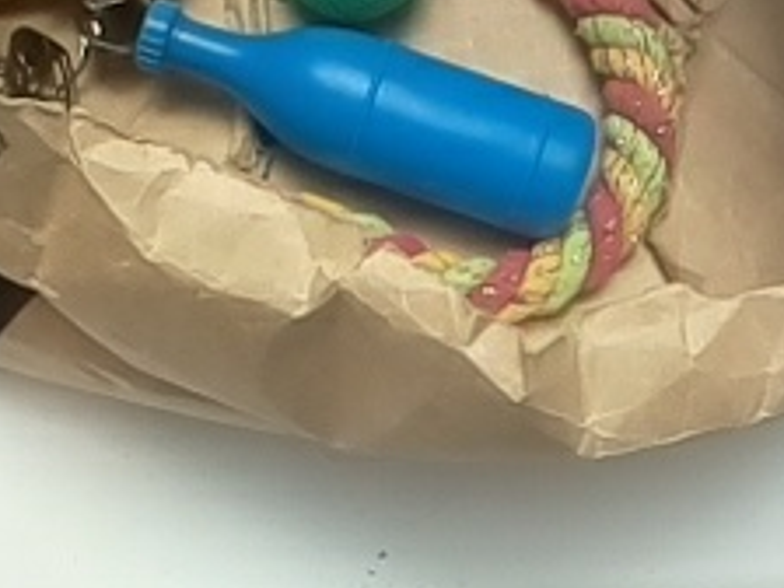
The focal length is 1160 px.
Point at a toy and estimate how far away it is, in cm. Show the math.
Position in the image: (376, 113)
Endpoints: (142, 28), (587, 188)
Size in pixels = √((587 − 142)² + (188 − 28)²) = 473 px
True size ≈ 11.1 cm
Depth = focal length × true size / size in pixels = 1160 × 11.1 / 473 = 27.2 cm
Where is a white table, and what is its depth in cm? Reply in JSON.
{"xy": [397, 582], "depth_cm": 28.8}
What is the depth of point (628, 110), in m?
0.281
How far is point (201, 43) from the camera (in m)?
0.274
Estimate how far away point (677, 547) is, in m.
0.287
